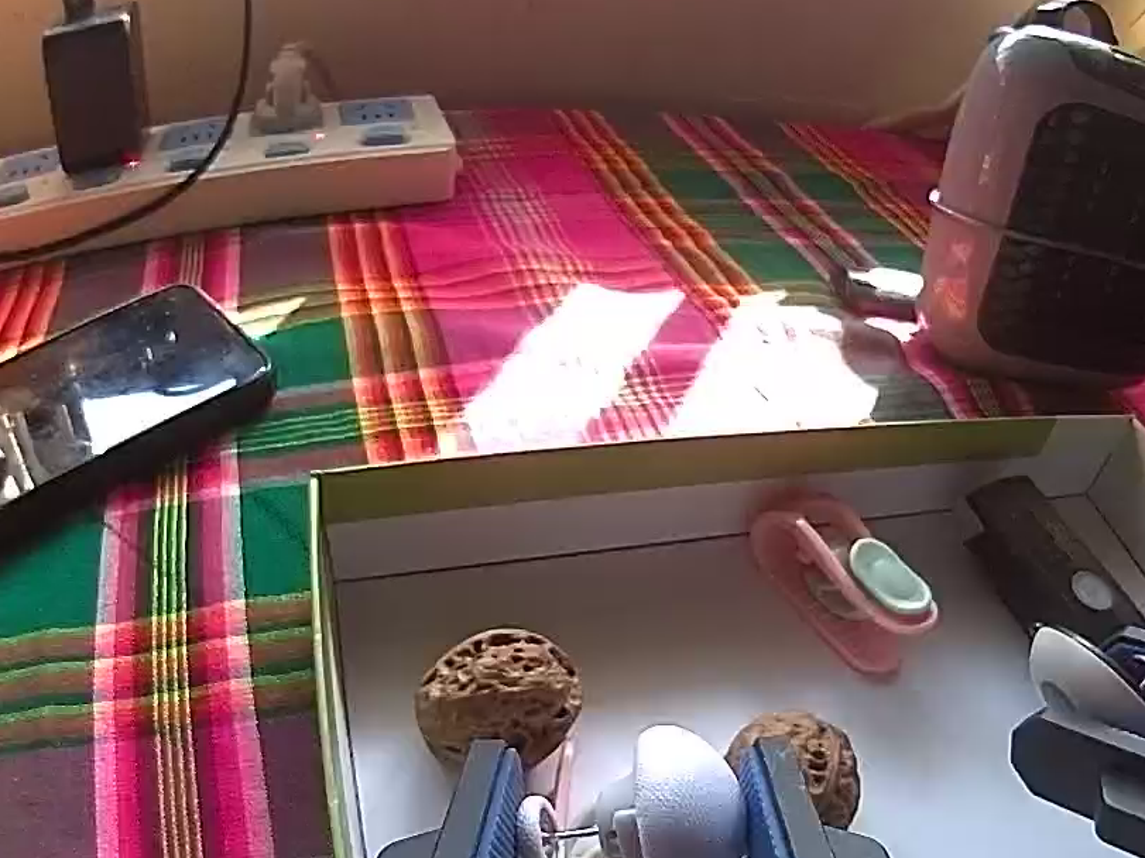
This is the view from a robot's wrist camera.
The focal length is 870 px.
Input: If you kept only the pixel columns with index below width / 2, would the phone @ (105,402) still be visible?
Output: yes
Input: If the phone should be pushed away from the pink clip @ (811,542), do the fingers go on its right or left side in the camera image?
Output: right
Input: Suppose something hits the power strip on the side next to the pink clip. Does the power strip move right or left in the image?
Output: left
Input: Does `assert z(the pink clip) >= z(the power strip)` pass, with z the distance along the camera's optical axis?
Output: no
